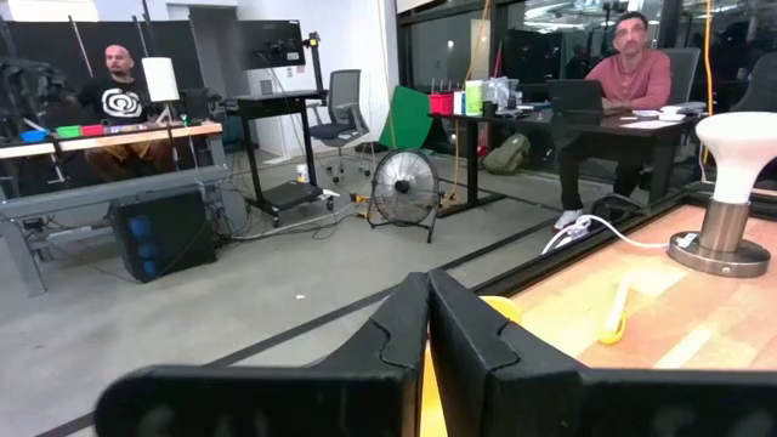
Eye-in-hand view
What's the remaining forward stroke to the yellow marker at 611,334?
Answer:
21.1 cm
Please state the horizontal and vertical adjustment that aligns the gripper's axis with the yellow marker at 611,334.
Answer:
19.3 cm right and 16.7 cm down
